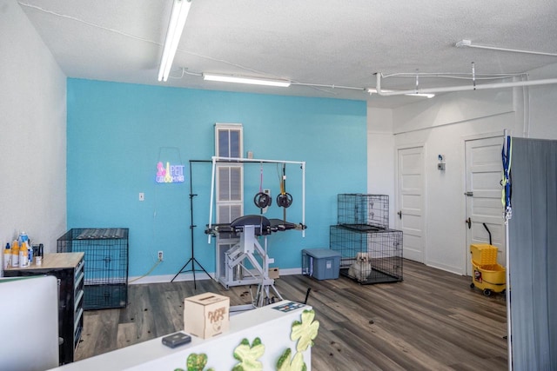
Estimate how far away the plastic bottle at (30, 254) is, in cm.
311.7
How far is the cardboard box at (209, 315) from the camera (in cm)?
142.7
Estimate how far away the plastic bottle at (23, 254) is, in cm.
300.2
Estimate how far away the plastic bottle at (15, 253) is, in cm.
297.1
